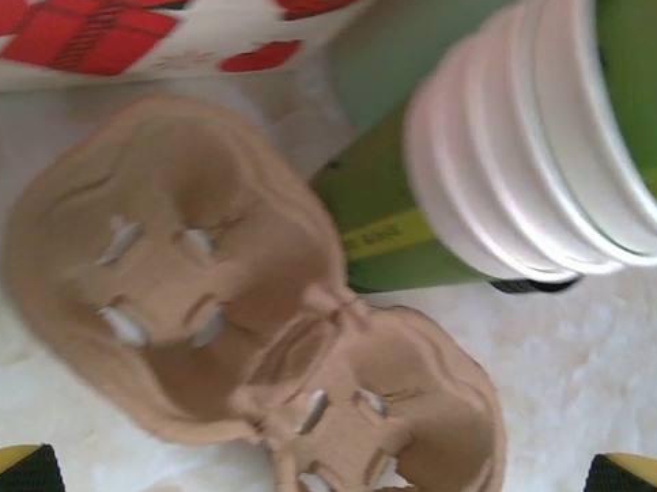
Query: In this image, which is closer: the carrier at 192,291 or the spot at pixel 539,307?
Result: carrier at 192,291
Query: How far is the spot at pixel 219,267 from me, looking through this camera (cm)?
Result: 22.7
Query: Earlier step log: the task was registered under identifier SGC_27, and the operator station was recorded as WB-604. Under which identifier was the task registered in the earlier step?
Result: The task was registered under the identifier SGC_27.
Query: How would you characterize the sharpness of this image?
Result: The image is rather soft and somewhat blurry.
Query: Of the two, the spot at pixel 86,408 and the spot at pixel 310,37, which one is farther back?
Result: spot at pixel 310,37
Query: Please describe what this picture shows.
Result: The picture shows a brown molded-pulp cup carrier on a pale mottled surface, beside a stack of green and white cups and a white item with red printed designs.
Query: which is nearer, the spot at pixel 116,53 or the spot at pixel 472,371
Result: spot at pixel 116,53
